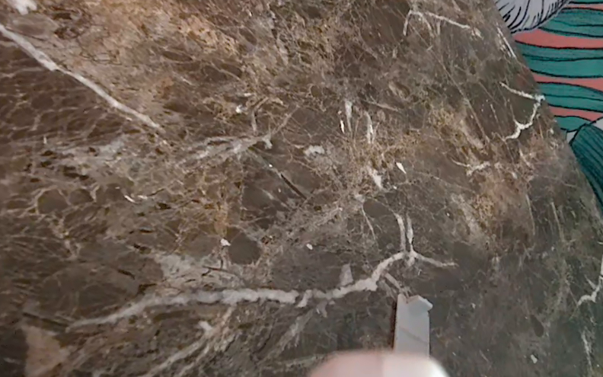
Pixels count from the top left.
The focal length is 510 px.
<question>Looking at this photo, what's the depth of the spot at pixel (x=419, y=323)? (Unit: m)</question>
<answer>0.271</answer>
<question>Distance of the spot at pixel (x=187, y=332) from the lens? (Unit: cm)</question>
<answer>19.3</answer>
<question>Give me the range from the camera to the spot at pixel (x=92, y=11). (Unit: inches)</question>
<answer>9.4</answer>
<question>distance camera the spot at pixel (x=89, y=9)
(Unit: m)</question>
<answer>0.238</answer>
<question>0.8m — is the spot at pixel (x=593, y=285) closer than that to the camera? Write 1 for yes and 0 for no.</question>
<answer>1</answer>
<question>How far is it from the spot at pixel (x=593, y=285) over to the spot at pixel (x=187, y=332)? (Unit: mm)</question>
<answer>417</answer>
